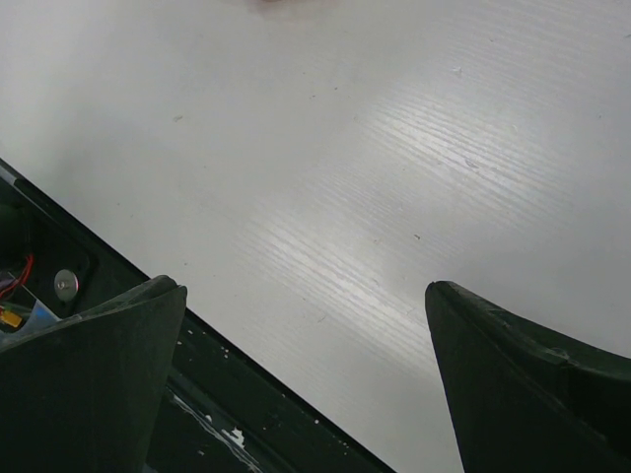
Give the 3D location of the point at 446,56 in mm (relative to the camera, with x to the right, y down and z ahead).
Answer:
(85, -117, 275)

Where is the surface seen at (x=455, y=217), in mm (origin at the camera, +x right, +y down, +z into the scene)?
(89, -12, 274)

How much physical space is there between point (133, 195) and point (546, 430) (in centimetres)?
36.1

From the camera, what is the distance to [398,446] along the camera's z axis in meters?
0.288

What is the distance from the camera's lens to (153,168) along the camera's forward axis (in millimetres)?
360

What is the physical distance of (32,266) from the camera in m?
0.399

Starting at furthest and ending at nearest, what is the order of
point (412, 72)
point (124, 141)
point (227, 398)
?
1. point (124, 141)
2. point (227, 398)
3. point (412, 72)

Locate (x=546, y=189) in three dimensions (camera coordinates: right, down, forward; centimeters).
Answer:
(13.8, -2.8, 25.5)

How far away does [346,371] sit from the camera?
0.300 m

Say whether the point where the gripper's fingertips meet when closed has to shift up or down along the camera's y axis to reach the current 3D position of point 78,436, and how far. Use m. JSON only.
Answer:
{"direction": "down", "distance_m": 0.022}

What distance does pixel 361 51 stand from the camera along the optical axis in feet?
0.968

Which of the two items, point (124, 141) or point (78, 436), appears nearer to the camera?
point (78, 436)

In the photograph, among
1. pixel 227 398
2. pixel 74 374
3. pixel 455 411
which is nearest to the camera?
pixel 74 374

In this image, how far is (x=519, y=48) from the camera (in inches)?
10.23

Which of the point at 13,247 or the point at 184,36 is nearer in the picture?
the point at 184,36

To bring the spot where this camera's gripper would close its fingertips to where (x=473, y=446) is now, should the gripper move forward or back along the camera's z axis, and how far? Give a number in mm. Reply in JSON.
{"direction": "back", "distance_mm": 41}

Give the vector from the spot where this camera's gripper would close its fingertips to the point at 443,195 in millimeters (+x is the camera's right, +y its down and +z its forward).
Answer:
(87, -44, 127)

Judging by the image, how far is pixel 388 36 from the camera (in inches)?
11.33

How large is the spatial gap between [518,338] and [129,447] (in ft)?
0.322

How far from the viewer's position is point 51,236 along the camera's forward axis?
39.3cm

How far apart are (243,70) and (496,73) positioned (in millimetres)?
183

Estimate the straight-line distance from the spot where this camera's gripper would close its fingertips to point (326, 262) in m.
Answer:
0.156

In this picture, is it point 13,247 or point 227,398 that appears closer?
point 227,398

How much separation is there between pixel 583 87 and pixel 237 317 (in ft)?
0.912

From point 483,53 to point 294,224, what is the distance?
168 millimetres

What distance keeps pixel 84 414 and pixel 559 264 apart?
255 mm

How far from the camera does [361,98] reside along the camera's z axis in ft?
0.969
